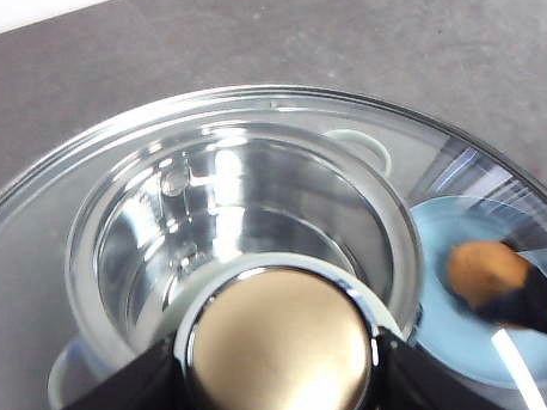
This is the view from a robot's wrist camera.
Estimate depth: point (337, 384). Report lengths in centimetres. Just the number.
10.3
distance point (502, 105) and point (28, 96)
Report lengths in centimetres. Just the number.
56.6
What is the direct line distance between point (165, 348) and point (453, 206) (centimetres)? Just the number.
44.2
How far into the scene is point (502, 105), counting from the camera (centimetres)? Just the number.
68.0
Tell me how far into the scene point (90, 11) sits, measured from the camera. Report lengths in centimetres. Just the number.
74.6
Out of point (417, 10) and point (453, 206), which is closer in?
point (453, 206)
Depth reading at point (165, 348) (centimetres)? Just the number.
11.6
